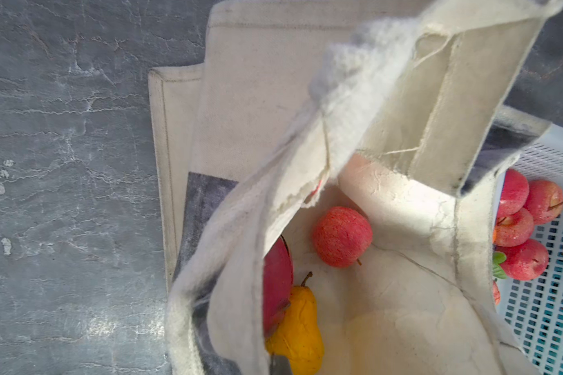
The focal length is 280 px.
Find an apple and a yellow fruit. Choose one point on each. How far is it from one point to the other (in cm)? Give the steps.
Apple: at (514, 187), depth ≈ 35.3 cm
Yellow fruit: at (296, 338), depth ≈ 27.2 cm
Difference across the image ≈ 32.6 cm
Depth difference = 35.3 − 27.2 = 8.1 cm
Distance = √(difference across the image² + depth difference²) = √(32.6² + 8.1²) = 33.6 cm
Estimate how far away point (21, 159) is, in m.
0.240
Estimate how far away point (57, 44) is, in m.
0.239
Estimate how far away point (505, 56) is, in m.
0.090
